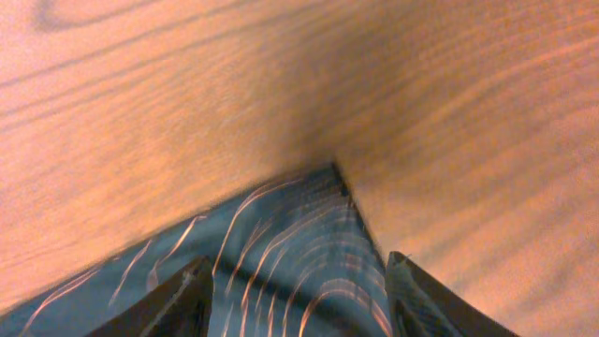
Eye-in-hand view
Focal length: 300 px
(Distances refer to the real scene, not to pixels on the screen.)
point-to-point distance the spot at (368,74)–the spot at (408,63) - 2.1 cm
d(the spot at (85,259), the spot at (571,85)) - 28.3 cm
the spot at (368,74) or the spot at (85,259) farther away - The spot at (85,259)
